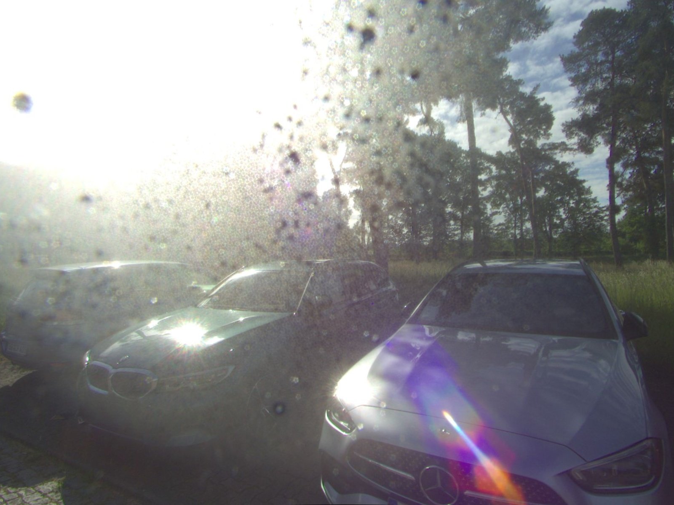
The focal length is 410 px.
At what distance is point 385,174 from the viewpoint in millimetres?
10130

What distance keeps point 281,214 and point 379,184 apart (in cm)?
1692

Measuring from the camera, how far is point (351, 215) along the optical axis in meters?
9.80

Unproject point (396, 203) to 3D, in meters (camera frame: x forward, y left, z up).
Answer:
(12.97, -1.85, 1.48)

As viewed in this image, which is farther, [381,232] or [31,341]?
[381,232]

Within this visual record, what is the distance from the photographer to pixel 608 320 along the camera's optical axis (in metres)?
2.89

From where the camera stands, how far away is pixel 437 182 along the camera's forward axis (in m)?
12.1

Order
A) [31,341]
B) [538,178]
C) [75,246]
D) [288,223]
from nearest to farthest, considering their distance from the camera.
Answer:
[31,341], [288,223], [538,178], [75,246]

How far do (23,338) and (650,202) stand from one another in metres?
50.3

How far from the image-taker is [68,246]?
5611 centimetres

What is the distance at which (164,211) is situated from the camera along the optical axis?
1280 inches

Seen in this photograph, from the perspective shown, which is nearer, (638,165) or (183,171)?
(183,171)

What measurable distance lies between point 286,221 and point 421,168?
15231 millimetres

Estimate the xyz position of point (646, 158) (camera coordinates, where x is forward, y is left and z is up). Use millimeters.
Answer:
(38280, -28704, 8430)

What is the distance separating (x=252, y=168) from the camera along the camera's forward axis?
28.5ft

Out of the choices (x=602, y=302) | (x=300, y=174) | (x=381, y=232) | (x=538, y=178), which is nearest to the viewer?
(x=602, y=302)

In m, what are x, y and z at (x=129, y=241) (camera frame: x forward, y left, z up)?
(59.69, 29.85, 1.53)

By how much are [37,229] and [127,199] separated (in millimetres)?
43125

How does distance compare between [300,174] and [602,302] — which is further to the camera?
[300,174]

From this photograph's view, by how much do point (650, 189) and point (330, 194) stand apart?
44.6 metres

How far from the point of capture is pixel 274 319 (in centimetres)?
394

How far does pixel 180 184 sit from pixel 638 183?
43715 millimetres

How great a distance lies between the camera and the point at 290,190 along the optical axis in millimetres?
23296
